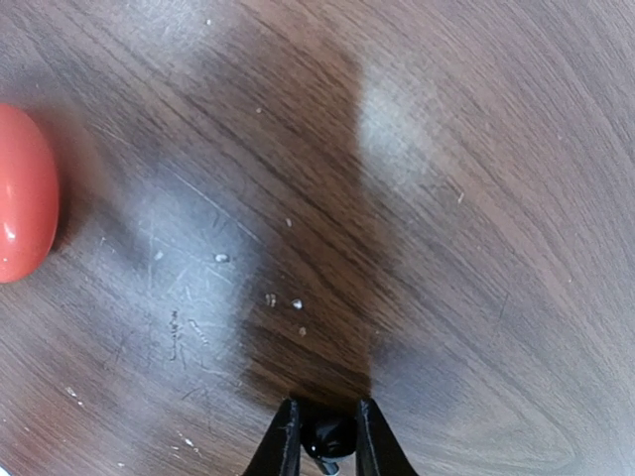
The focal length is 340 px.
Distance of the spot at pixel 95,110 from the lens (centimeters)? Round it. 7 cm.
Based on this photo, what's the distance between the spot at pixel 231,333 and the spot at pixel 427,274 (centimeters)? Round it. 5 cm.
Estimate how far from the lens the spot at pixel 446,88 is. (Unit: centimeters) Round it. 7 cm.
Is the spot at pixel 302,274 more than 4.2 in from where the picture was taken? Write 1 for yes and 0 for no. 0
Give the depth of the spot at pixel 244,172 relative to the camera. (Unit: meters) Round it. 0.07 m.
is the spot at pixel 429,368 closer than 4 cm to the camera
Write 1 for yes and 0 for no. 0
